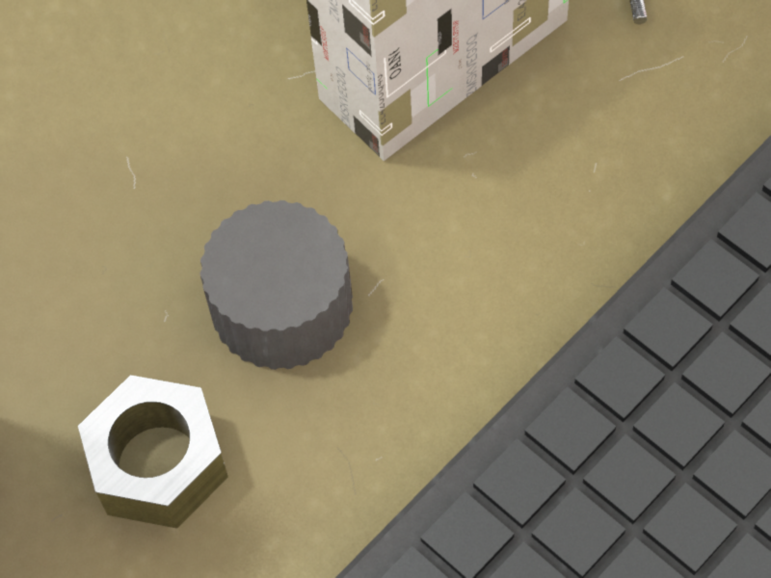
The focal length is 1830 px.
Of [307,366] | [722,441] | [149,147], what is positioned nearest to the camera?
[722,441]

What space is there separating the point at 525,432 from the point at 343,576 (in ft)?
0.189

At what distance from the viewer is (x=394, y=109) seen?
492 mm

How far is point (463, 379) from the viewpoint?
479mm

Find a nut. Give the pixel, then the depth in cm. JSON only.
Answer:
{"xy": [136, 417], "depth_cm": 46.7}

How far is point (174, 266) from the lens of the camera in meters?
0.498

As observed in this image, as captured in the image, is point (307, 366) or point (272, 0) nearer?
point (307, 366)

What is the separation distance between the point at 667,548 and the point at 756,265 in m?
0.083

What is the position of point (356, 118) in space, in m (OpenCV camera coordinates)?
(-0.008, -0.047, 0.506)

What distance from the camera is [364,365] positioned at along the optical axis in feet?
1.581

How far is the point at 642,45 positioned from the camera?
52.5 cm

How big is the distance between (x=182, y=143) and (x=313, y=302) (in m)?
0.078

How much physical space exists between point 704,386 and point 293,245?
0.111 metres

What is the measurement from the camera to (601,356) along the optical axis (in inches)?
18.17

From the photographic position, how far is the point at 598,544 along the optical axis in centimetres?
43.9

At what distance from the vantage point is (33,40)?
0.534 metres

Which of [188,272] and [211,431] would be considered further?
[188,272]

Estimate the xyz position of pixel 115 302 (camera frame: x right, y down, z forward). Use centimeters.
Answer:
(-7.3, 0.4, 49.3)
